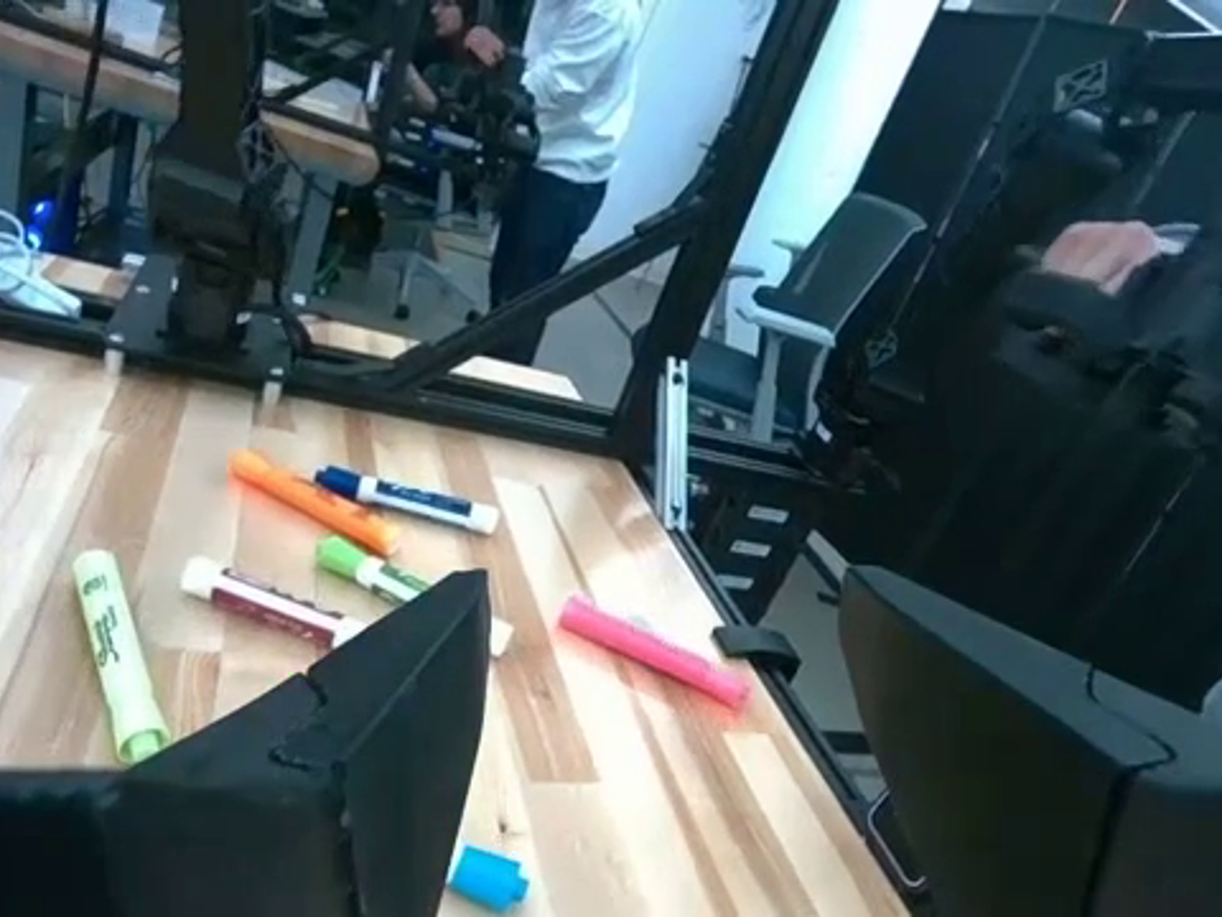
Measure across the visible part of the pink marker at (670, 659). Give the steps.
Physical size ≈ 12.1 cm
Edge pixels: (563, 608), (747, 696)
Size in pixels = √((747 - 563)² + (696 - 608)²) = 204 px
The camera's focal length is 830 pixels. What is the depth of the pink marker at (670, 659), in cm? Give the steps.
Distance from the camera = focal length × physical size / size in pixels = 830 × 12.1 / 204 = 49.2 cm
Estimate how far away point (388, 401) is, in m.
0.667
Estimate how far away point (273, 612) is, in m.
0.407
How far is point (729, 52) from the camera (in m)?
4.176
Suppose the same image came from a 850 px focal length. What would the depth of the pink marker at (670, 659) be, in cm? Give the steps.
Distance from the camera = focal length × physical size / size in pixels = 850 × 12.1 / 204 = 50.4 cm
